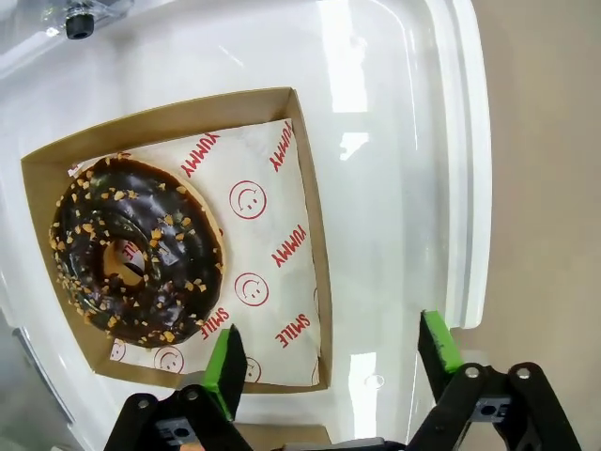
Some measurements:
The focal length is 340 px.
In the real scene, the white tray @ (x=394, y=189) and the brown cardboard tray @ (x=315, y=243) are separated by 4.3 cm, point to point.
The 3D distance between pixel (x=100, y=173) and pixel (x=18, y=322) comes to 16.1 cm.
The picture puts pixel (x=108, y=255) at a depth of 14.9 cm.
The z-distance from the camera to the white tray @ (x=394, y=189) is 14.8 cm.
